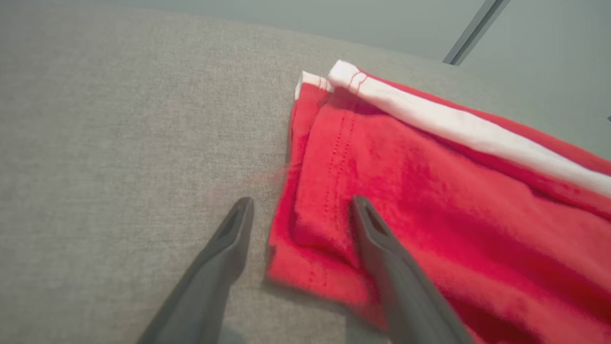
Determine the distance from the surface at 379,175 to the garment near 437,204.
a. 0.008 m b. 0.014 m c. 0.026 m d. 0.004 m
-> c
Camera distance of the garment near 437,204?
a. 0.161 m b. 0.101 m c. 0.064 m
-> b
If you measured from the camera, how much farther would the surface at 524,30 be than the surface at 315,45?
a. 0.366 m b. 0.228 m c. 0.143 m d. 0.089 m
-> a
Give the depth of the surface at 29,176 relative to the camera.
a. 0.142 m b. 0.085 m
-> b
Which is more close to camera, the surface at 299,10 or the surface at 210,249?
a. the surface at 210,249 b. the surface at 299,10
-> a
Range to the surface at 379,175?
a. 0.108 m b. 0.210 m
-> a
